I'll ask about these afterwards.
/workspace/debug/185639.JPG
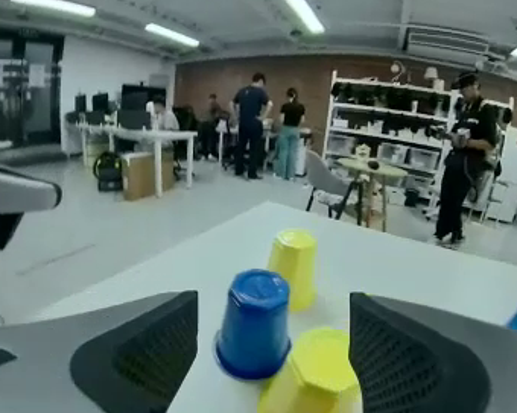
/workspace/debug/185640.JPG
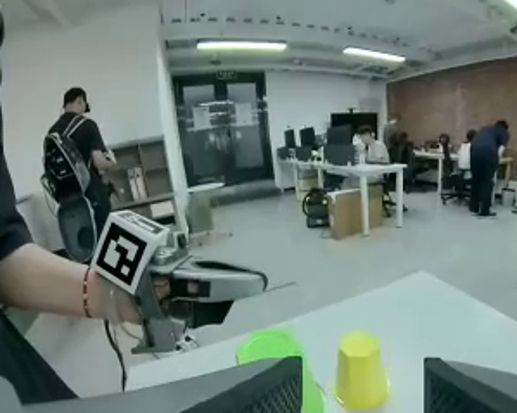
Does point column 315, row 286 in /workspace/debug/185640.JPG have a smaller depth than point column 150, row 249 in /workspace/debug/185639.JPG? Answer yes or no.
No
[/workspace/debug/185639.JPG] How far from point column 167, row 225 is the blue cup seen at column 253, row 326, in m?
2.06
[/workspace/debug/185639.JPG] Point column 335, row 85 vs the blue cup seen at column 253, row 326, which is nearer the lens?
blue cup seen at column 253, row 326
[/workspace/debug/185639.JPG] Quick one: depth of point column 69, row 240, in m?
1.57
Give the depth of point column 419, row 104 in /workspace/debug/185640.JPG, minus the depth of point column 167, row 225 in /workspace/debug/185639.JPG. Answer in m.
2.78
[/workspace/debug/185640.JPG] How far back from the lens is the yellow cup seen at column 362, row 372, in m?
0.23
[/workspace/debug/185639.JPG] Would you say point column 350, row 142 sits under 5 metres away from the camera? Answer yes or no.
Yes
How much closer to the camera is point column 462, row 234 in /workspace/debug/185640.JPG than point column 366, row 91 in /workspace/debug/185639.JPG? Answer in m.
1.06
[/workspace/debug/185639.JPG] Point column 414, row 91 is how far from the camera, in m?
2.90
